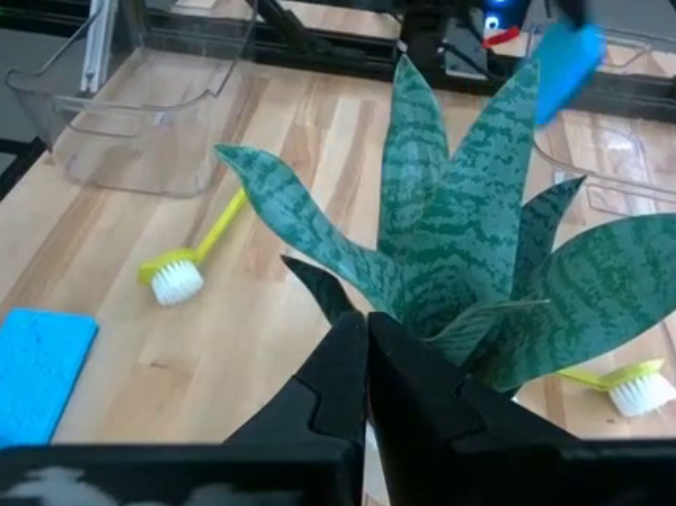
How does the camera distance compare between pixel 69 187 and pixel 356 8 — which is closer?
pixel 69 187

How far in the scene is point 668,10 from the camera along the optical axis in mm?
2768

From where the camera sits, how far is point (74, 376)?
0.35 m

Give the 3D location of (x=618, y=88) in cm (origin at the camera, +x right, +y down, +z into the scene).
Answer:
(34.0, -20.0, 62.5)

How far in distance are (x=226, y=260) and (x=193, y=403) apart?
0.13 m

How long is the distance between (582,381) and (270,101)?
0.43 metres

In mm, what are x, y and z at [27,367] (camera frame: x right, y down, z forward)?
(-212, 78, 344)

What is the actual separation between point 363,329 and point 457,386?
0.085ft

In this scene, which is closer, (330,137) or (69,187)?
(69,187)

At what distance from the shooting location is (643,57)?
664 mm

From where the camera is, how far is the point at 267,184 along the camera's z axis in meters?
0.17

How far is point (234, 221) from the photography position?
0.46m

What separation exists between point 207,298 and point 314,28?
1.372ft

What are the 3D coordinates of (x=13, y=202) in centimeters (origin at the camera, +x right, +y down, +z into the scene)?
(-29.7, -4.6, 46.0)

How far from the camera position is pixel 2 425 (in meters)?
0.32

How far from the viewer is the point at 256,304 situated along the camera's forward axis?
0.41 meters

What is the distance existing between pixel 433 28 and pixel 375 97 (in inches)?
3.91

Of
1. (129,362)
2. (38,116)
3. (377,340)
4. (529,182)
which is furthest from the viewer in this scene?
(529,182)

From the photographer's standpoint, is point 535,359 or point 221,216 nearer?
point 535,359

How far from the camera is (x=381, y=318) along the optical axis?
10.1 centimetres

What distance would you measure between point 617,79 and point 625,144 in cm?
11.2

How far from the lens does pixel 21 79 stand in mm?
435

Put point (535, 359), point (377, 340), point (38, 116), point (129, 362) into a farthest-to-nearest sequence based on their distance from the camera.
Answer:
1. point (38, 116)
2. point (129, 362)
3. point (535, 359)
4. point (377, 340)
